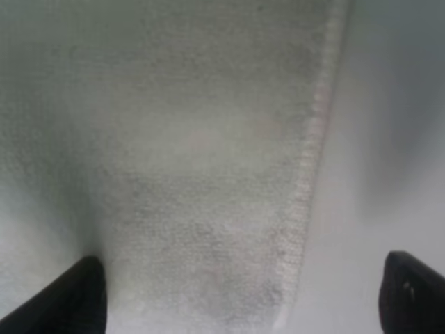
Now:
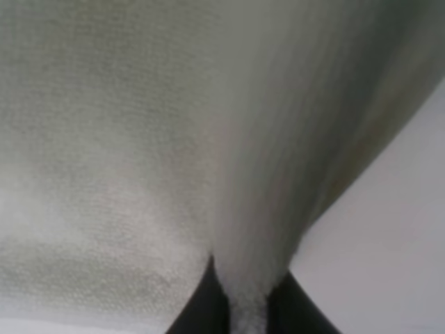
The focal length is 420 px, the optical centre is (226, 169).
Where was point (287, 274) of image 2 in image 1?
on the gripper
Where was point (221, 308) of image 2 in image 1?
on the gripper
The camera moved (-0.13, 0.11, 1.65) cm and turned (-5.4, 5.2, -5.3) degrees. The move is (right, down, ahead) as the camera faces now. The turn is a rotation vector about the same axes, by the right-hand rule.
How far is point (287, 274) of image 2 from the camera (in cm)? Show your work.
Match in image 1: it moves with the camera, so can't triangulate
Depth ≈ 10.6 cm
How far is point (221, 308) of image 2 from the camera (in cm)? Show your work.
Match in image 1: it moves with the camera, so can't triangulate
Depth ≈ 9.1 cm
